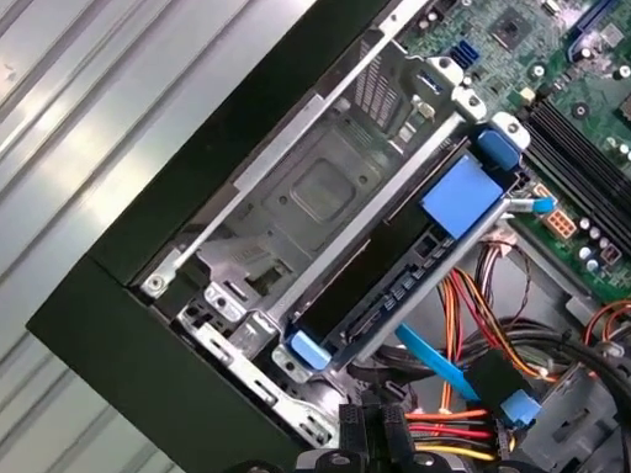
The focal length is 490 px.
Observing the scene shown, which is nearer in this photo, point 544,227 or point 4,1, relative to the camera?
point 544,227

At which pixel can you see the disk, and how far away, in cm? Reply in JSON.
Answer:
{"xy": [382, 275], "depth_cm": 19.2}

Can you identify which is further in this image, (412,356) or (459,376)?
(412,356)

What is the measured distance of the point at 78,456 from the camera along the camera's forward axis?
364 millimetres

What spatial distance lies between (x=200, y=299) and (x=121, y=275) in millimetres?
30

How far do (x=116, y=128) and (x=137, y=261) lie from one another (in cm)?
21.1

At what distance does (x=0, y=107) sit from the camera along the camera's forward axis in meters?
0.355

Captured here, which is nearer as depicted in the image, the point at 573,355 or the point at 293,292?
the point at 293,292

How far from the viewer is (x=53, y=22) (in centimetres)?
35.0

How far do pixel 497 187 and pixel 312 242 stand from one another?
0.179 metres

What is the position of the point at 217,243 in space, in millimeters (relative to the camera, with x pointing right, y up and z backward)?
(-47, -3, -238)

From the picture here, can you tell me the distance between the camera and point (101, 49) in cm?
35.0

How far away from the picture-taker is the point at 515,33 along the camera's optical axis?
1.042 ft

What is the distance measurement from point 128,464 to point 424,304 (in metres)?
0.245

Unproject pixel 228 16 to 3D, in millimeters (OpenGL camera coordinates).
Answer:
(-61, 154, -345)

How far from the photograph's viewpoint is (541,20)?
317mm

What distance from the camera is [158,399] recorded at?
178mm

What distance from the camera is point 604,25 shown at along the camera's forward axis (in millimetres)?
315
